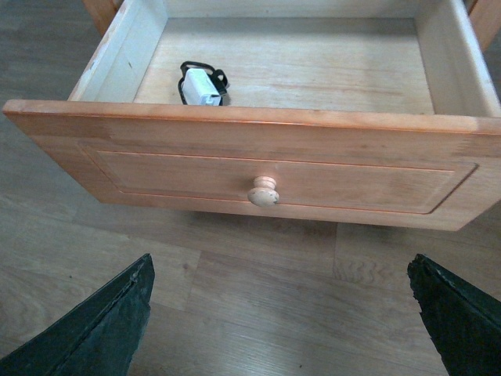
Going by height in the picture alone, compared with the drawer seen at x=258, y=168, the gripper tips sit lower.
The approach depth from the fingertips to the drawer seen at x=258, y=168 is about 14.1cm.
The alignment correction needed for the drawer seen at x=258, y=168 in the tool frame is 0.3cm left and 3.5cm down.
